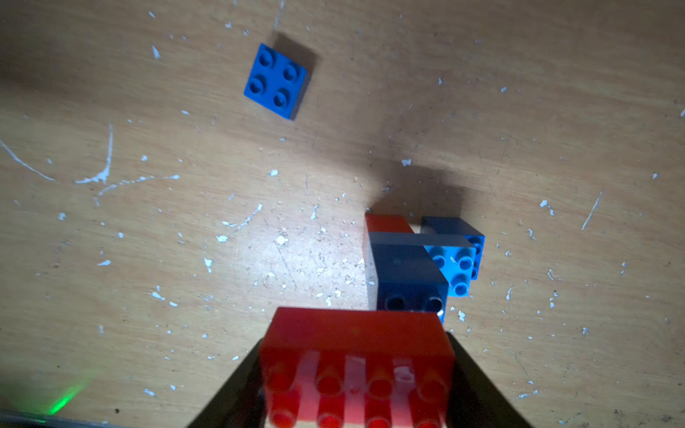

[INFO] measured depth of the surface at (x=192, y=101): 173 millimetres
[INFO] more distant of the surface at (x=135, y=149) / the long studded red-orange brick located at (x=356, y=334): the surface at (x=135, y=149)
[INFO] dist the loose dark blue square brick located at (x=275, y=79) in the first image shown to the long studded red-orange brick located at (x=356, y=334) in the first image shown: 146 millimetres
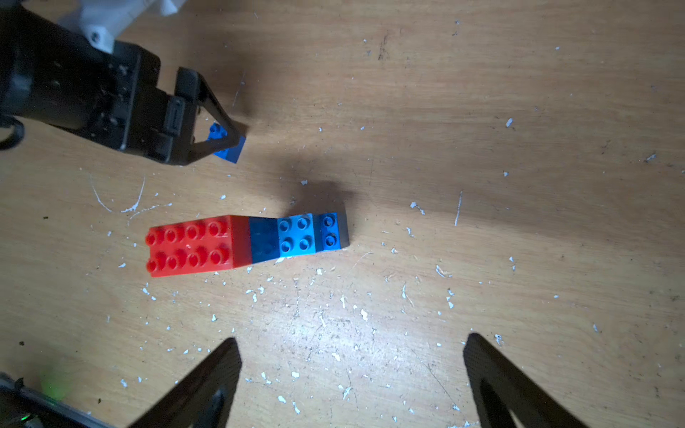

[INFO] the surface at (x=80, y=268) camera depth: 325 millimetres
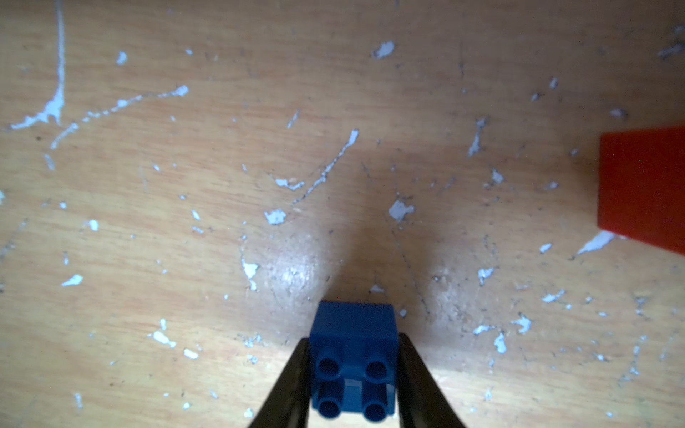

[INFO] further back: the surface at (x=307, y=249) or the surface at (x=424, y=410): the surface at (x=307, y=249)
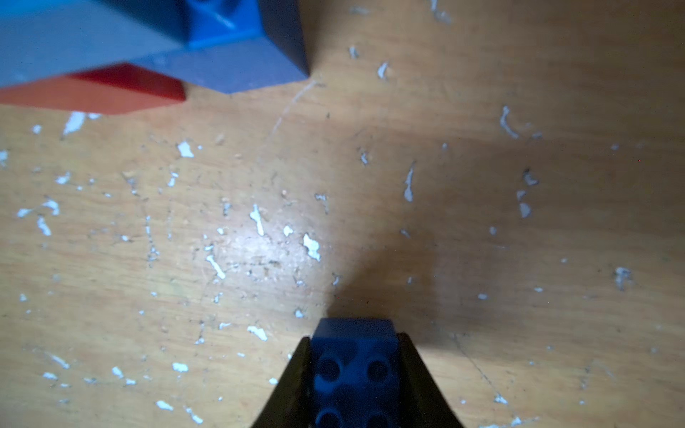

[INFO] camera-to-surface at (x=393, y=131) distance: 86 millimetres
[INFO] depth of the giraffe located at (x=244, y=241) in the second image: 159 millimetres
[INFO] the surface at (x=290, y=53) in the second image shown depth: 276 millimetres
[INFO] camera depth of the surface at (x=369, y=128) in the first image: 179 millimetres
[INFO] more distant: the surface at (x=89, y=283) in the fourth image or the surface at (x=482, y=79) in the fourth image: the surface at (x=89, y=283) in the fourth image
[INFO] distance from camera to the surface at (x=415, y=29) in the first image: 163 millimetres
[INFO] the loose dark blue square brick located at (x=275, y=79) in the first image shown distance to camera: 153 millimetres
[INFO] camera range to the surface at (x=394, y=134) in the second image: 245 millimetres
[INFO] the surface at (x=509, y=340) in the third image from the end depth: 212 millimetres
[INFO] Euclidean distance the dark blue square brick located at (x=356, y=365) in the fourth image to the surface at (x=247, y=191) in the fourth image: 72 millimetres
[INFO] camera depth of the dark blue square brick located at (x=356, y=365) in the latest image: 80 millimetres
